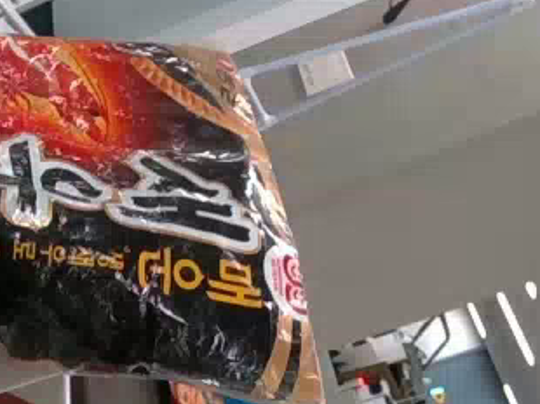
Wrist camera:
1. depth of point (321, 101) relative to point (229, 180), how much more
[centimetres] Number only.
128.5
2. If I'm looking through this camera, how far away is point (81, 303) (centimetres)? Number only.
16.3
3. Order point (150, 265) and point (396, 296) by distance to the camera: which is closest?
point (150, 265)
